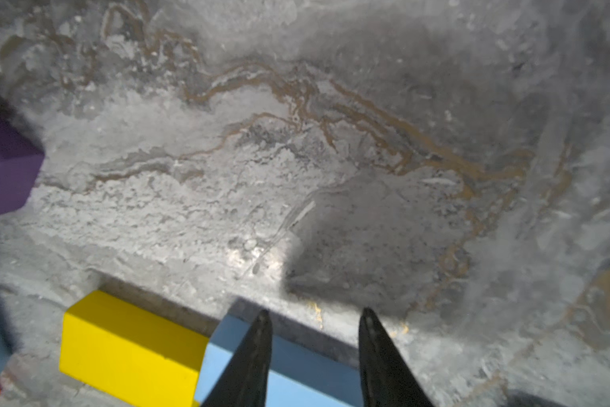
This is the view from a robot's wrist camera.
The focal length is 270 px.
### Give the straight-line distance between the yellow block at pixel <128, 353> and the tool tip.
3.0 inches

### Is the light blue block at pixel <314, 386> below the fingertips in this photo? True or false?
True

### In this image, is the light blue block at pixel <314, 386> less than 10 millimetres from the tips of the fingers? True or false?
False

